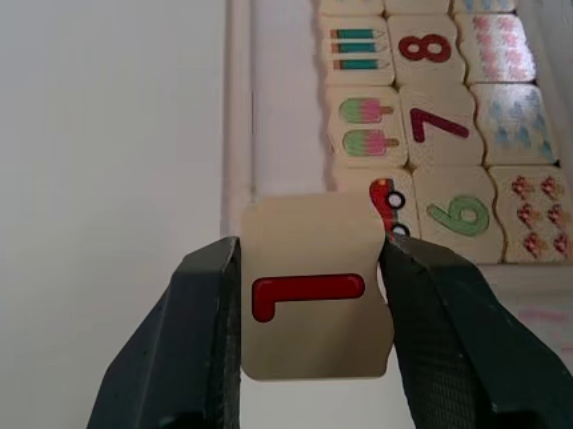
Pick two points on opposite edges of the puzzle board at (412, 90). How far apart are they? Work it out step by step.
Real size ~ 13.2 cm
Opposite edges: (228, 90), (557, 90)
Size in pixels = 557 - 228 = 329 px
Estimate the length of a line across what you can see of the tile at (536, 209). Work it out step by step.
Real size ~ 3.5 cm
Opposite edges: (529, 167), (546, 261)
Size in pixels = sqrt((546 - 529)**2 + (261 - 167)**2) = 96 px
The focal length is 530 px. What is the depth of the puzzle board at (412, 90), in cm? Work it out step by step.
Distance from the camera = focal length * real size / size in pixels = 530 * 13.2 / 329 = 21.3 cm
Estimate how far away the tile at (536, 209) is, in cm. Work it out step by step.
Distance from the camera = focal length * real size / size in pixels = 530 * 3.5 / 96 = 19.3 cm
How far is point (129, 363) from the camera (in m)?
0.066
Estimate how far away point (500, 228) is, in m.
0.183
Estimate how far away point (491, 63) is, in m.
0.212
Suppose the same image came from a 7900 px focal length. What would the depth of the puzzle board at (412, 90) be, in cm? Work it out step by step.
Distance from the camera = focal length * real size / size in pixels = 7900 * 13.2 / 329 = 317.0 cm
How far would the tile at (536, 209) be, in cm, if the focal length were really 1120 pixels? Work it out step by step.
Distance from the camera = focal length * real size / size in pixels = 1120 * 3.5 / 96 = 40.8 cm
